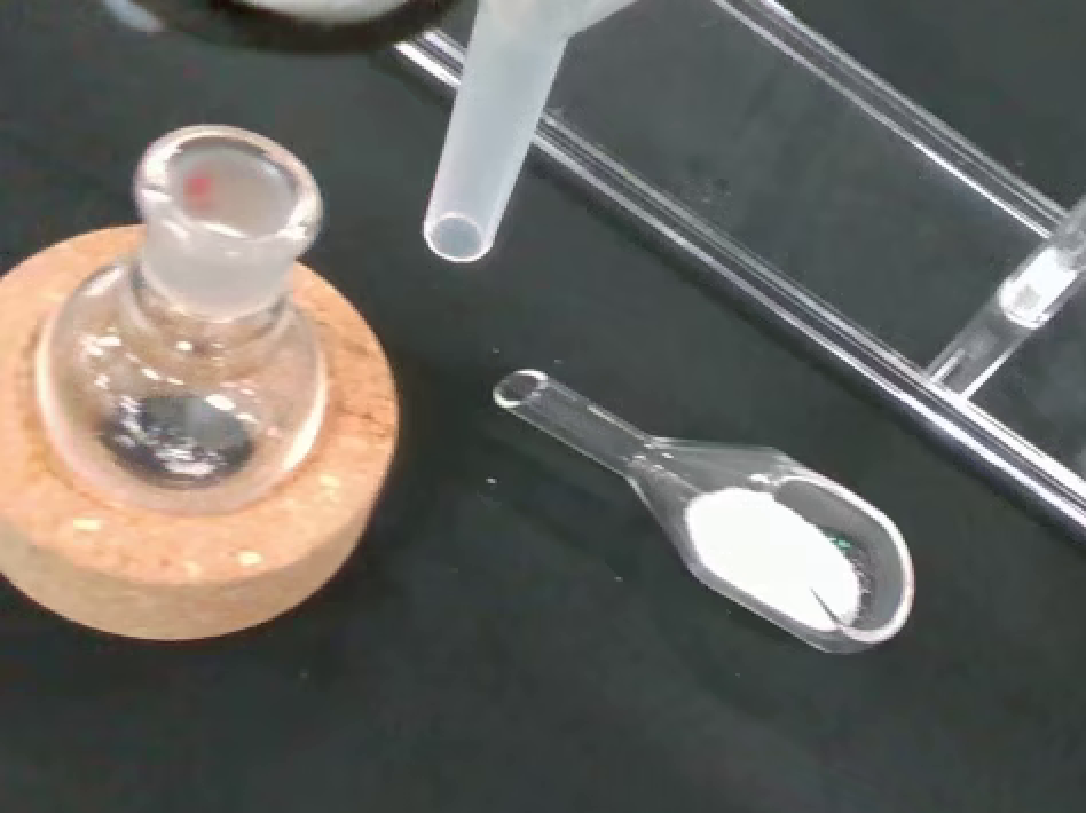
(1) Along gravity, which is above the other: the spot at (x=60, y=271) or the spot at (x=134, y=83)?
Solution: The spot at (x=60, y=271).
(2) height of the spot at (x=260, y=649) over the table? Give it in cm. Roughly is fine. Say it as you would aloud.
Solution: Zero centimetres.
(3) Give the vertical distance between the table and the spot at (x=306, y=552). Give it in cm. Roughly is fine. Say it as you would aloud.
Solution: Three centimetres.
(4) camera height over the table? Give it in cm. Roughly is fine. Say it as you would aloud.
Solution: Twenty-eight centimetres.
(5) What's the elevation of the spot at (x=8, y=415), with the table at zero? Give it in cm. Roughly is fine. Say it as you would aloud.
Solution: Three centimetres.
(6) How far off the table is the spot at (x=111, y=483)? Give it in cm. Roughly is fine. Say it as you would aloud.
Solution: Three centimetres.
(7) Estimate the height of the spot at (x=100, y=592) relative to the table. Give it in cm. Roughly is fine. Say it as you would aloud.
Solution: Two centimetres.
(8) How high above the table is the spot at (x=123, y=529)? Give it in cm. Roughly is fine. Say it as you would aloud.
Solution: Three centimetres.
